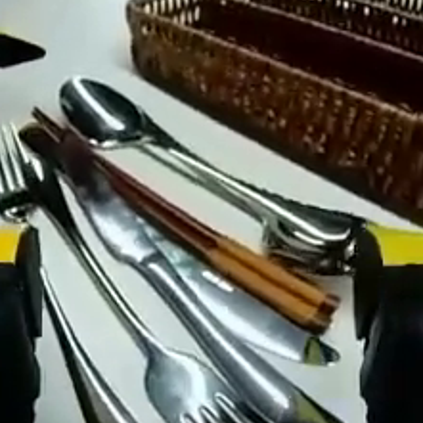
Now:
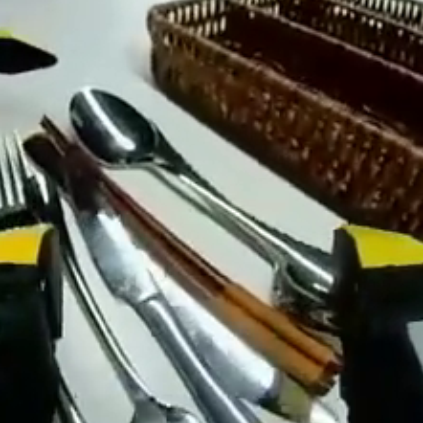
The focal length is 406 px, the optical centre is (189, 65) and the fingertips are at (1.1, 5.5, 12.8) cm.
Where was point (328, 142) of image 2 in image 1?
[302, 110]
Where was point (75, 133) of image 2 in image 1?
[66, 119]
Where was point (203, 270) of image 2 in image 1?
[198, 231]
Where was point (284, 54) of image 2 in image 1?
[256, 36]
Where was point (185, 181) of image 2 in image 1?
[174, 154]
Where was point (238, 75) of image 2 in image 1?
[214, 56]
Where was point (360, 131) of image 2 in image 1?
[330, 94]
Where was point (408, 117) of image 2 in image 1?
[378, 86]
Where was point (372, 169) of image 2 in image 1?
[344, 129]
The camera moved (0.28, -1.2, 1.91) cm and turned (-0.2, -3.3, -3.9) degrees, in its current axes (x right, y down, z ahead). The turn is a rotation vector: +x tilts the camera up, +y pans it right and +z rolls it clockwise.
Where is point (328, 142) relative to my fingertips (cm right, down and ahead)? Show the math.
In image 1: (302, 110)
Lens distortion: too large to triangulate
Depth: about 19.7 cm
Right of the camera: about 7.1 cm
Down from the camera: about 4.0 cm
Offset = (right, down, depth) - fingertips = (7.1, 4.0, 19.7) - (1.1, 5.5, 12.8) = (6.0, -1.5, 6.9) cm
Between the fingers? no
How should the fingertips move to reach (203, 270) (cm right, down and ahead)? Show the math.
In image 1: (198, 231)
Lens distortion: too large to triangulate
Depth: about 16.0 cm
Right of the camera: about 0.6 cm
Down from the camera: about 8.9 cm
Offset = (right, down, depth) - fingertips = (0.6, 8.9, 16.0) - (1.1, 5.5, 12.8) = (-0.5, 3.4, 3.2) cm
Between the fingers? no
